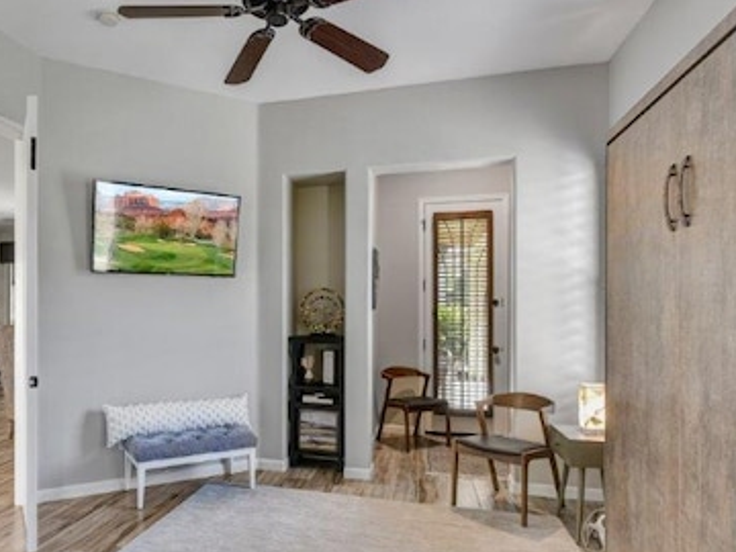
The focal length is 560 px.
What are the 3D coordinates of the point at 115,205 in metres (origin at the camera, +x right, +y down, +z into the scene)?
(-1.76, -0.49, 3.71)

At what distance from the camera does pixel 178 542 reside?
286 cm

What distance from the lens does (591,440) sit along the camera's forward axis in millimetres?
3365

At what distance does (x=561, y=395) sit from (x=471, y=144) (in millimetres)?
1872

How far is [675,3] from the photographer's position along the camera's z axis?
10.4 feet

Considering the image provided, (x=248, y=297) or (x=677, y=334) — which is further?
(x=248, y=297)

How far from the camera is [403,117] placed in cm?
442

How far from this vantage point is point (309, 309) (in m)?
4.65

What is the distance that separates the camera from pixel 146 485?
374cm

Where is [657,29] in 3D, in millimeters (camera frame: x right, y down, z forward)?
(1454, -1264, 3387)

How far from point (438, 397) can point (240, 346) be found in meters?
2.45

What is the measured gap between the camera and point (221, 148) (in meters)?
4.35

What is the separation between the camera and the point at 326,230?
16.2 feet

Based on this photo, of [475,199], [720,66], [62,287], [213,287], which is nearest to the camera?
[720,66]

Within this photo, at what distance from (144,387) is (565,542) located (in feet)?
9.34

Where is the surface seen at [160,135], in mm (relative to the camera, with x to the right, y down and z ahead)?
(-1544, -1030, 4037)

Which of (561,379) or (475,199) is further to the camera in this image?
(475,199)

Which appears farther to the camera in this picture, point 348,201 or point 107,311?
point 348,201

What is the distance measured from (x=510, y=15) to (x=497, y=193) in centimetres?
262

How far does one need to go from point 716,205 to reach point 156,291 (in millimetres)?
3296

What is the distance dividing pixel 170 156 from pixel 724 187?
339 cm

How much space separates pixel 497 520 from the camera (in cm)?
358

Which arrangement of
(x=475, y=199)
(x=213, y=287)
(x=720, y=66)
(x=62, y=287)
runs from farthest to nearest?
(x=475, y=199) > (x=213, y=287) > (x=62, y=287) > (x=720, y=66)
